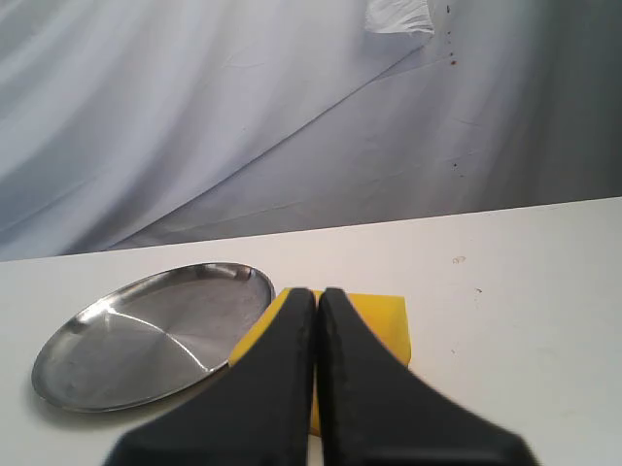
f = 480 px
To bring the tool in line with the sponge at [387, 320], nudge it right.
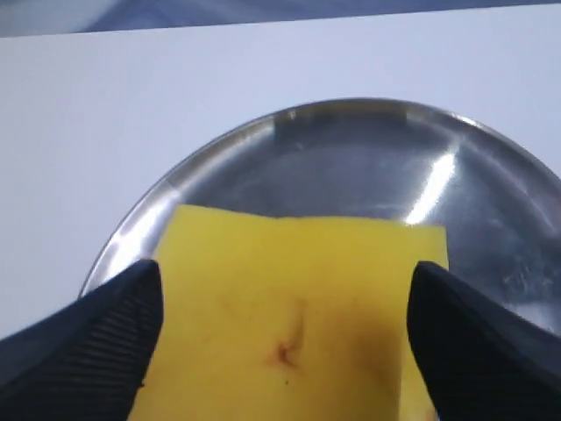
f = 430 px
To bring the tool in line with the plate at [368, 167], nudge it right.
